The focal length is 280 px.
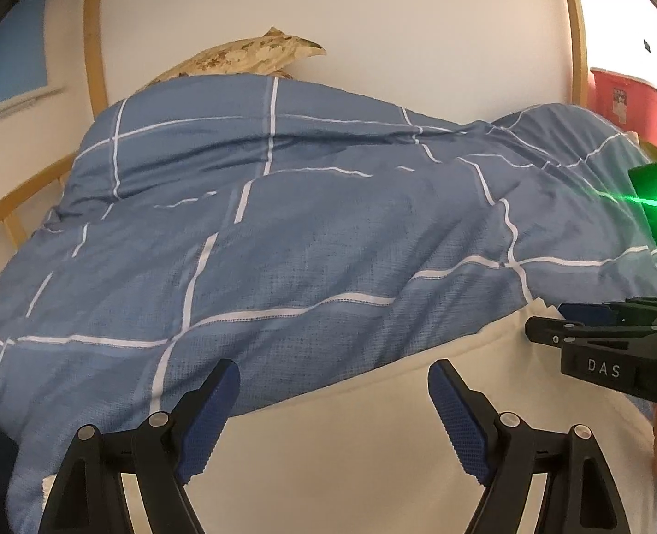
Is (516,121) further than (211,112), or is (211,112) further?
(516,121)

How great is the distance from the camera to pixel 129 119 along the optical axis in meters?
0.424

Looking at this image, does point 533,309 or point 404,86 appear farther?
point 404,86

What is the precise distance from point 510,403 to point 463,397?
0.088m

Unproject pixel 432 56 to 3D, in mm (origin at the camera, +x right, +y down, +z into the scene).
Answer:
(322, -678, 675)

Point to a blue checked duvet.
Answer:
[291,232]

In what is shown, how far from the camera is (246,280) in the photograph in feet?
0.720

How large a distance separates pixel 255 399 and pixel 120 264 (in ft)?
0.799

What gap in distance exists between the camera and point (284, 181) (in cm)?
37.4

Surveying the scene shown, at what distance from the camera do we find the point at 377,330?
7.45 inches

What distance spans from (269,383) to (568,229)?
382 mm

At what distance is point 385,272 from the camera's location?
0.225 meters

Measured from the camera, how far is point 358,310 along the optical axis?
0.203m

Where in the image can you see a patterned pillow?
(245, 57)

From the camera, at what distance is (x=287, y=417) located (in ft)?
0.447

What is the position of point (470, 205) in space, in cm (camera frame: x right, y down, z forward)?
(15.8, -7.1, 28.3)

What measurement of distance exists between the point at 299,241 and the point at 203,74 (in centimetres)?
50.9

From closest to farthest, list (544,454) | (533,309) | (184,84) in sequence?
(544,454) < (533,309) < (184,84)

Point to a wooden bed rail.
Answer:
(10, 204)

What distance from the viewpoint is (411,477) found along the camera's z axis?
0.108 meters

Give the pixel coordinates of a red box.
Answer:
[632, 103]
